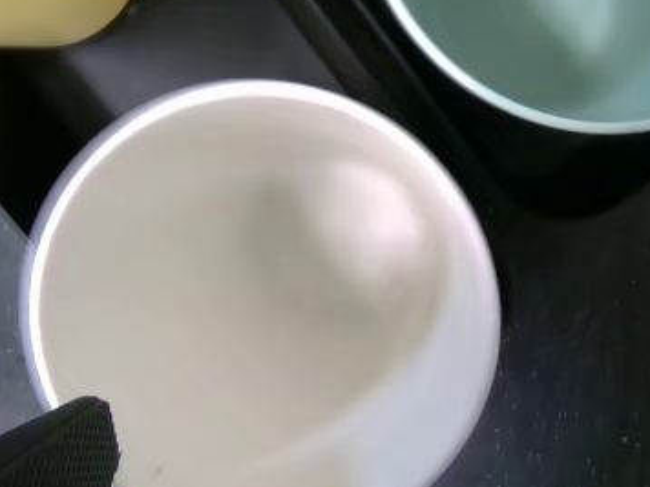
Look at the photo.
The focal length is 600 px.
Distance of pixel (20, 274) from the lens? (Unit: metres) 0.199 m
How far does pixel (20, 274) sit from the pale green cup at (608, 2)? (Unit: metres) 0.194 m
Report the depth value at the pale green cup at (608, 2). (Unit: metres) 0.159 m
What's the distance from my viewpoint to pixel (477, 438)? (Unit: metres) 0.189 m
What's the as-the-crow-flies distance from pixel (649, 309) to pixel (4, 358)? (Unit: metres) 0.204 m
